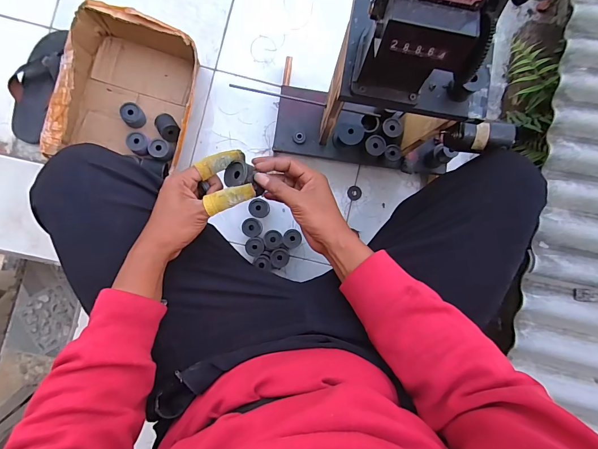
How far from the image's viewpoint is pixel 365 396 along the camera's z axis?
0.340 m

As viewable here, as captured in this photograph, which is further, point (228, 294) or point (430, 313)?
point (228, 294)

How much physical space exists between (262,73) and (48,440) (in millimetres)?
771

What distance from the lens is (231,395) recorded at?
14.62 inches

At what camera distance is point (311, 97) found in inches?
28.40

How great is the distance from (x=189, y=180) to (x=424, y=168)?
55.5 centimetres

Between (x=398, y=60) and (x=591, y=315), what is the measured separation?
62.3 cm

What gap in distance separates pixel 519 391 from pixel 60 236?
23.30 inches

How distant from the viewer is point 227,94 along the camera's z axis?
2.651 ft

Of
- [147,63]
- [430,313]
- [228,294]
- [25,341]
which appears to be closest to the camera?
[430,313]

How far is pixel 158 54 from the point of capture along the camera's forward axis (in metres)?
0.773

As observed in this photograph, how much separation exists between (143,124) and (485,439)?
835mm

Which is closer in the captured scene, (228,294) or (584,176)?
(228,294)

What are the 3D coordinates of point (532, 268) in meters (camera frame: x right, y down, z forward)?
(0.450, 0.084, 0.628)

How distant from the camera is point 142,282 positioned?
0.406 metres

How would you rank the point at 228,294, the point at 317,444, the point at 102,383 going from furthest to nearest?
the point at 228,294 → the point at 102,383 → the point at 317,444

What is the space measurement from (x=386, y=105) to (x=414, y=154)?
13.15 inches

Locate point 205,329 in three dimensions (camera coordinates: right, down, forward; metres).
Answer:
(-0.125, 0.140, 0.447)

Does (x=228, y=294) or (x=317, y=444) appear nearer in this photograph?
(x=317, y=444)

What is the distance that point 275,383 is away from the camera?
0.370 meters

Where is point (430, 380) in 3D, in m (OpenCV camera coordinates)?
(0.149, 0.176, 0.376)

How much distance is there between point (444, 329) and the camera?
39.5 centimetres

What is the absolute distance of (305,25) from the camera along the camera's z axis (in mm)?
808
